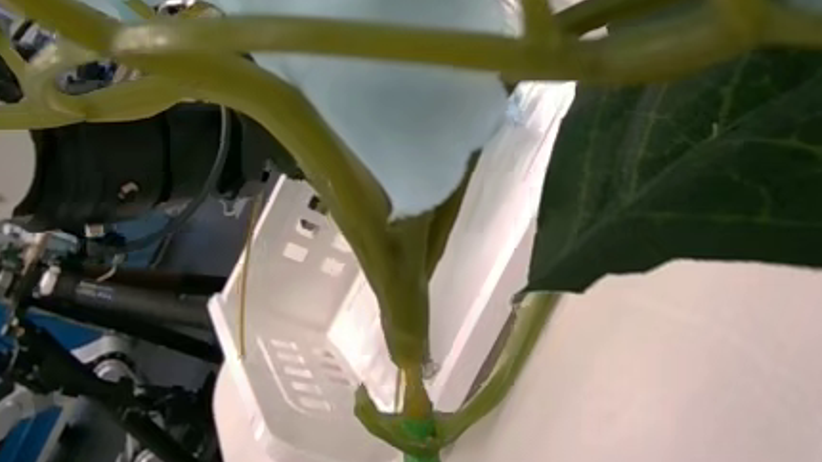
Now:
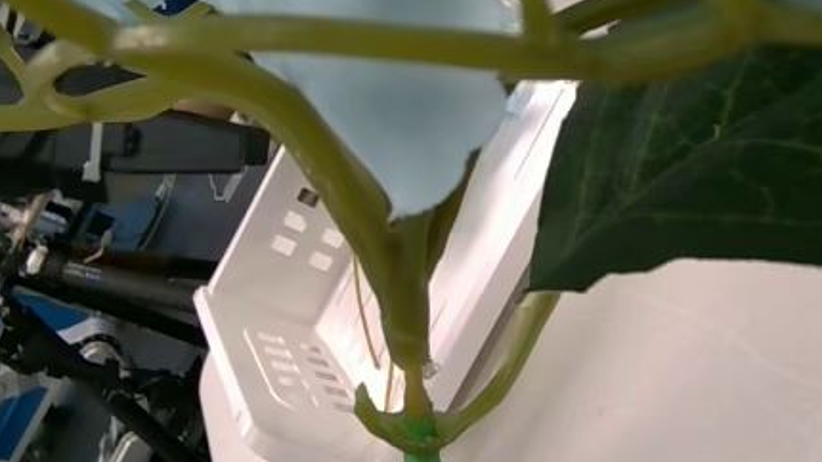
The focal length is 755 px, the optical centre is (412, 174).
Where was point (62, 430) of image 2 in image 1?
[78, 449]
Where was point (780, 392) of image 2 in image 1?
[783, 393]
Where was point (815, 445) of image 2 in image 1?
[818, 445]
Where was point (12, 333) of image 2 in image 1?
[27, 353]
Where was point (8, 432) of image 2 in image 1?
[24, 452]
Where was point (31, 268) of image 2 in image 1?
[44, 288]
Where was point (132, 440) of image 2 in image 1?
[148, 457]
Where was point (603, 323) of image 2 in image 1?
[608, 329]
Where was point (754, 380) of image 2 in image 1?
[757, 383]
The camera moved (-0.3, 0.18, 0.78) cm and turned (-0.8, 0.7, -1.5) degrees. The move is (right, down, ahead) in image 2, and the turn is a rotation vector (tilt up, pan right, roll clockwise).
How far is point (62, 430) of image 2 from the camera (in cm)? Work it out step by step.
Same point in image 1: (78, 449)
Lens distortion: small
Without the rotation = (78, 449) rotated by (0.8, -0.7, 1.5) degrees = (62, 430)
Shift in x = 62 - 62 = 0 px, too small to triangulate
Depth by eye ≈ 441.2 cm
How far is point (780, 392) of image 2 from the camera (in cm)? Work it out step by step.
Same point in image 1: (783, 393)
Lens distortion: small
Without the rotation = (783, 393) rotated by (0.8, -0.7, 1.5) degrees = (765, 390)
Shift in x = 765 - 780 = -15 px
Pixels from centre = 765 - 412 = 353 px
Depth = (focal length * move right - pixels from centre * move ahead) / shift = (755 * (-0.3) - 353 * 0.78) / (-15) = (-226.5 - 275.34) / (-15) = -501.84 / (-15) = 33.5 cm
